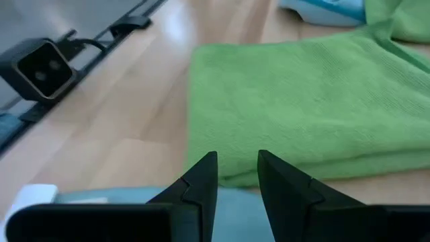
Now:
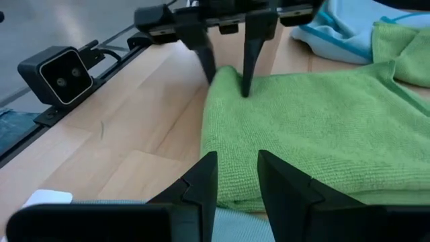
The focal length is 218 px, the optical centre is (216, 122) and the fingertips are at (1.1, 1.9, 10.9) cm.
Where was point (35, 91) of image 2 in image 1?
[16, 87]
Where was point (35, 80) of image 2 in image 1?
[13, 76]
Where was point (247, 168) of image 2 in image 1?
[237, 142]
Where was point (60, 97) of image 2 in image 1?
[42, 92]
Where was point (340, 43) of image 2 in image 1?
[330, 6]
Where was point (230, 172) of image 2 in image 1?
[220, 148]
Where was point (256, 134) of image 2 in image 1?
[245, 108]
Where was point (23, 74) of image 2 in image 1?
[1, 71]
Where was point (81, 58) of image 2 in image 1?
[60, 49]
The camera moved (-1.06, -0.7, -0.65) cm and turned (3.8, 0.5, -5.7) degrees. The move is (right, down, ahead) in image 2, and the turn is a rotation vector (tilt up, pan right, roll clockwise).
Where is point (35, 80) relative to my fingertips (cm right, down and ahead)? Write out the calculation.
Same point in image 1: (13, 76)
Lens distortion: small
With the camera's turn undone = (13, 76) rotated by (-3.8, -0.5, 5.7) degrees = (17, 71)
Shift in x = 17 - 35 = -18 px
Pixels from centre = 17 - 216 = -199 px
Depth = (focal length * move right - pixels from centre * move ahead) / shift = (218 * (-1.06) - (-199) * (-0.65)) / (-18) = (-231.08 - 129.35) / (-18) = -360.43 / (-18) = 20.0 cm
Right of the camera ≈ -16.9 cm
Down from the camera ≈ -3.9 cm
From the fingertips = (right, down, depth) - fingertips = (-16.9, -3.9, 20.0) - (1.1, 1.9, 10.9) = (-18.0, -5.8, 9.1) cm
Would the fingertips close on that exact spot? no
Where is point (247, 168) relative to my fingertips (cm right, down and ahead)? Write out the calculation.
Same point in image 1: (237, 142)
Lens distortion: small
With the camera's turn undone = (237, 142) rotated by (-3.8, -0.5, 5.7) degrees = (232, 159)
Shift in x = 232 - 247 = -15 px
Pixels from centre = 232 - 216 = 16 px
Depth = (focal length * move right - pixels from centre * move ahead) / shift = (218 * (-1.06) - 16 * (-0.65)) / (-15) = (-231.08 - (-10.4)) / (-15) = -220.68 / (-15) = 14.7 cm
Right of the camera = (x - centre x) * depth / focal length = (247 - 216) * 14.7 / 218 = 2.1 cm
Down from the camera = (y - centre y) * depth / focal length = (168 - 122) * 14.7 / 218 = 3.1 cm
From the fingertips = (right, down, depth) - fingertips = (2.1, 3.1, 14.7) - (1.1, 1.9, 10.9) = (1.0, 1.2, 3.8) cm
Would the fingertips close on that exact spot? no
